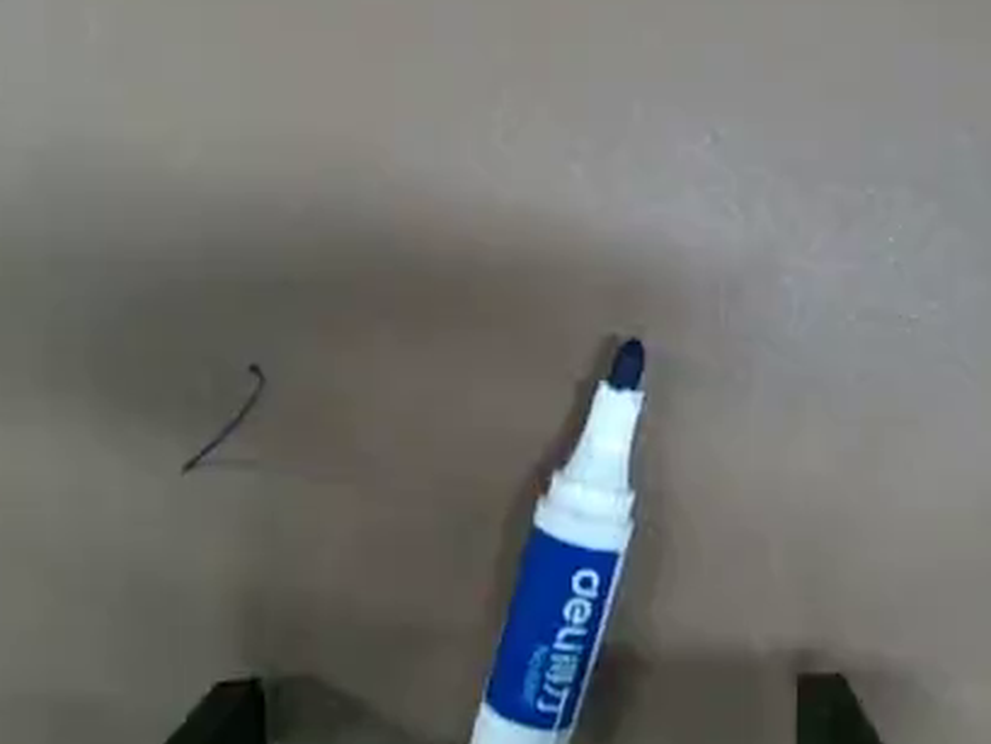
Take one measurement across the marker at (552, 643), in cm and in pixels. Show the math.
True size ≈ 1.5 cm
Opposite edges: (501, 629), (597, 656)
Apparent size = √((597 - 501)² + (656 - 629)²) = 100 px
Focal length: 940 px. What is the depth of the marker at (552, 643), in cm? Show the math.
Depth = focal length × true size / apparent size = 940 × 1.5 / 100 = 14.1 cm
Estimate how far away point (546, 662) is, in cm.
13.6
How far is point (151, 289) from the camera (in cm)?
14.3
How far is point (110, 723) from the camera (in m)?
0.148
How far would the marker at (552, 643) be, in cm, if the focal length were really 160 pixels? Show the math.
Depth = focal length × true size / apparent size = 160 × 1.5 / 100 = 2.4 cm
